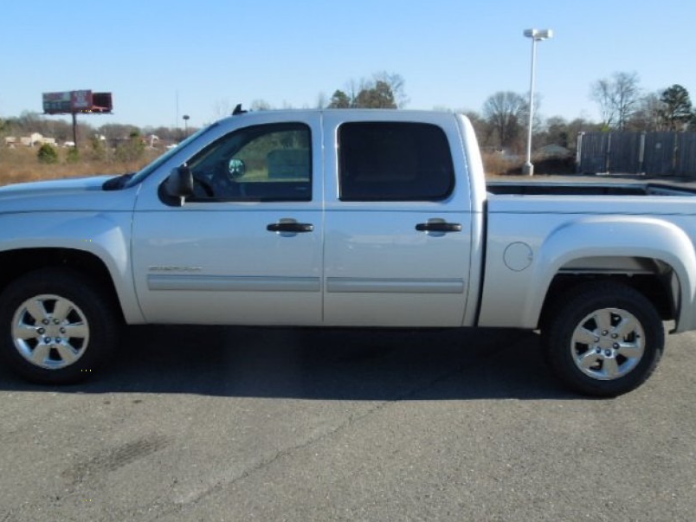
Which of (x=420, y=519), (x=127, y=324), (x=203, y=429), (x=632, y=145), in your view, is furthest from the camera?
(x=632, y=145)

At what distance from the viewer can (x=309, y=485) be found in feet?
11.1

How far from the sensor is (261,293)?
4.58 m

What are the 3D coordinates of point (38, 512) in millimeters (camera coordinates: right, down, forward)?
(-1455, 1180, 3122)

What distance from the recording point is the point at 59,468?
3.54m

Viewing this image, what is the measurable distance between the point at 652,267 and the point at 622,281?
0.77ft

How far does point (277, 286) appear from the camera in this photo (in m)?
4.56

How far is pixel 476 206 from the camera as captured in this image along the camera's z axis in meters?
4.48

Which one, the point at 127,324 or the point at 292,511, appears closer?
the point at 292,511

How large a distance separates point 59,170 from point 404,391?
30546 mm

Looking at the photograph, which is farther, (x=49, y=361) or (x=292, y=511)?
(x=49, y=361)

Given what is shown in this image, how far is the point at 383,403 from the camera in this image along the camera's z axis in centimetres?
448

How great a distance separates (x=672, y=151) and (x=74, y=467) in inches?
1614

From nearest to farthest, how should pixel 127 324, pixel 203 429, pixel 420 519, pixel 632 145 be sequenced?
pixel 420 519 < pixel 203 429 < pixel 127 324 < pixel 632 145

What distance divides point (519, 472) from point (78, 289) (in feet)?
10.3

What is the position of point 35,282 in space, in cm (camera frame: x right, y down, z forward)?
(-217, 15, 463)

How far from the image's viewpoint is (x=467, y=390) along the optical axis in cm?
475

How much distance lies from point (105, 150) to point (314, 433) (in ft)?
140

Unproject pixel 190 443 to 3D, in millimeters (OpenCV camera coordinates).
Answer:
(-915, 1059, 3850)

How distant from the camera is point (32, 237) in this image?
14.8ft

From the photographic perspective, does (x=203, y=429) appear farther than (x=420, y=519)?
Yes

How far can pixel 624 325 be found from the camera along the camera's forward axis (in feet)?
15.1

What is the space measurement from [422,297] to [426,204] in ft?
2.07
